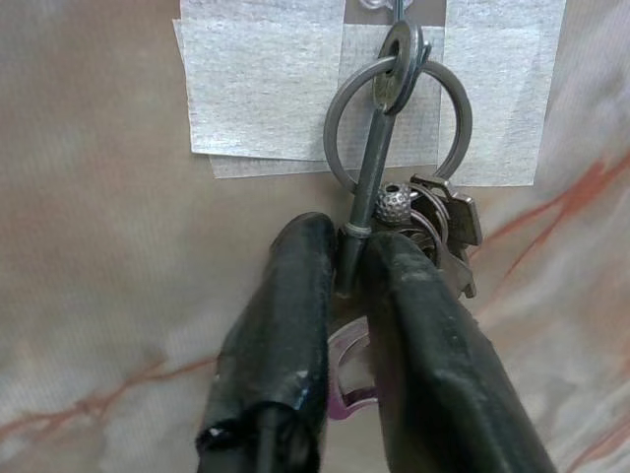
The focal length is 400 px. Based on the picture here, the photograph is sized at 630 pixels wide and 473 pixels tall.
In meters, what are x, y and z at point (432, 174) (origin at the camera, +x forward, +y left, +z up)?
(0.109, -0.035, 0.015)

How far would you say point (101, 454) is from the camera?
0.131 meters

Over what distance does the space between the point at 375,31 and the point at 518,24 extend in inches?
1.55

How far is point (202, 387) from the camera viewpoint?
0.128 meters

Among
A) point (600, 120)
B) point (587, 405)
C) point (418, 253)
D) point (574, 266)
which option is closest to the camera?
point (418, 253)

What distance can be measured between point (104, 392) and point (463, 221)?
117mm

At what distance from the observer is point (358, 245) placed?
0.104m

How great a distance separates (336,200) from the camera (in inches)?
4.17

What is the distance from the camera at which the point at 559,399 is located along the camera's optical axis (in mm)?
190

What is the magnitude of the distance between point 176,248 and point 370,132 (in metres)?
0.059

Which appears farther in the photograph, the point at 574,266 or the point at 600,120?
the point at 574,266

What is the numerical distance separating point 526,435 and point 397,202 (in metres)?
0.064

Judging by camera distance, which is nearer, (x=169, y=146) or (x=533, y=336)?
(x=169, y=146)

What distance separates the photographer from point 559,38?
10.5cm

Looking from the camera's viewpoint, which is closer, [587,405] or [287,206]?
[287,206]

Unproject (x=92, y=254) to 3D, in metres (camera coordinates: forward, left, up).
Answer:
(0.100, 0.054, -0.006)

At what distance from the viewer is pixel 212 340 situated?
0.120 metres

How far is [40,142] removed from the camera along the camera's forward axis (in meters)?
0.086

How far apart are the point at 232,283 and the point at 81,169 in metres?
0.047

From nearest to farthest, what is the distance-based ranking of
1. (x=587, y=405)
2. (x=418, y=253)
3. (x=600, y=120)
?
(x=418, y=253) → (x=600, y=120) → (x=587, y=405)

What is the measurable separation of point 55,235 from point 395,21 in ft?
0.312

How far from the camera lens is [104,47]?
8.2cm

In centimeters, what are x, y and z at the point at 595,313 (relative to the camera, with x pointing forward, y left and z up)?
(16.6, -12.4, -3.6)
